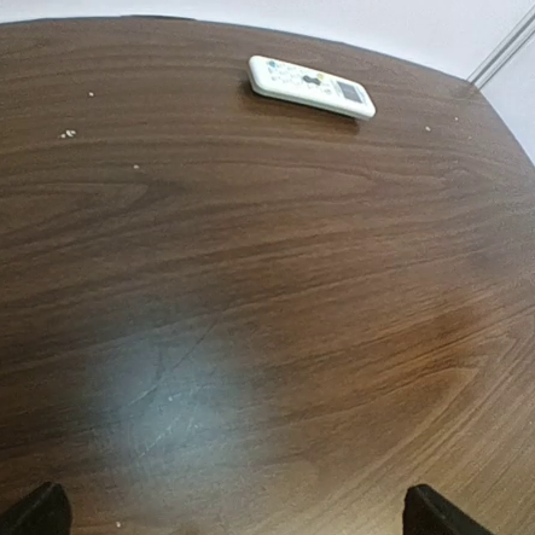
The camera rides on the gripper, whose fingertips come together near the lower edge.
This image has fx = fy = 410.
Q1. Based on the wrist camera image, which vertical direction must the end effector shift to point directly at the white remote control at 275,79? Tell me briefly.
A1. Up, toward the white remote control at 275,79.

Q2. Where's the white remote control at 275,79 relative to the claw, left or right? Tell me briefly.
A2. Hmm, right.

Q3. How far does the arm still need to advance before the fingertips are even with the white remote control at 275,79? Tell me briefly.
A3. 31.0 cm or so.

